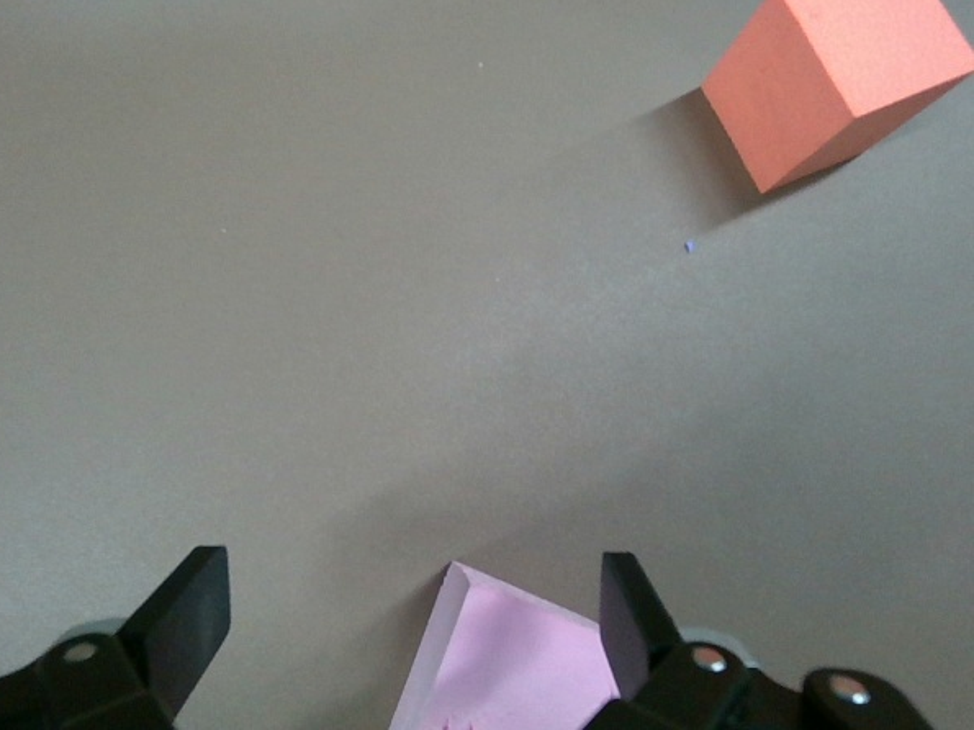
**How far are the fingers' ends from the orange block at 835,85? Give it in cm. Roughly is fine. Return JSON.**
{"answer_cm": 23}

